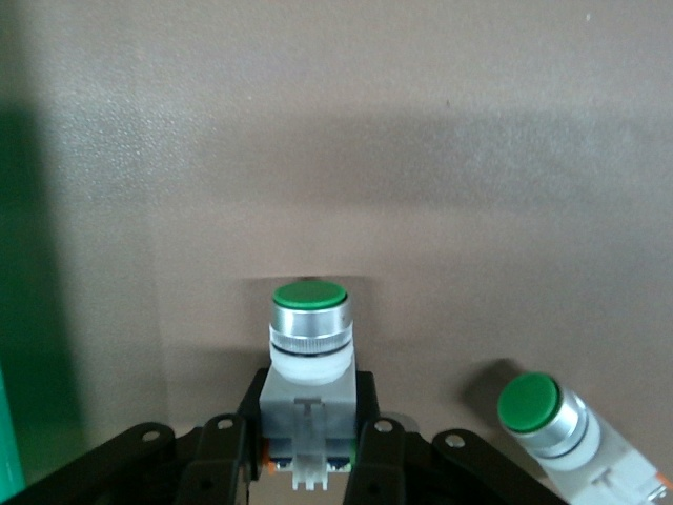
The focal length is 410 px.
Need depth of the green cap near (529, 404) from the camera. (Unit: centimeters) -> 15
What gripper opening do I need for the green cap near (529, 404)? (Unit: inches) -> 1
